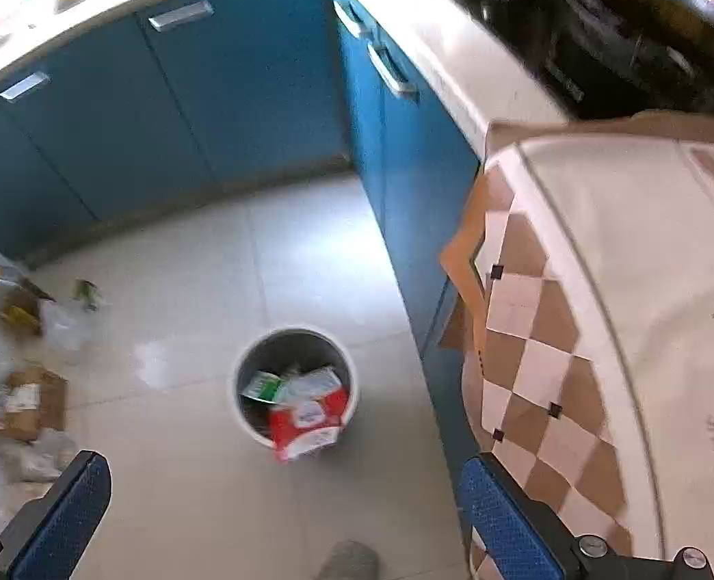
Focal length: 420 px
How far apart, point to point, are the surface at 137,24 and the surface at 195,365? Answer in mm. 869 mm
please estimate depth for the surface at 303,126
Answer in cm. 111.1 cm
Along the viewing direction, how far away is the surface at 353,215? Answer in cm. 125.5 cm
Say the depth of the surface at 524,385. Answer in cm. 32.8 cm
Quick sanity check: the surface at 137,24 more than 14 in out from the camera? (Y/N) Y
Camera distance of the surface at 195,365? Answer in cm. 105.1 cm
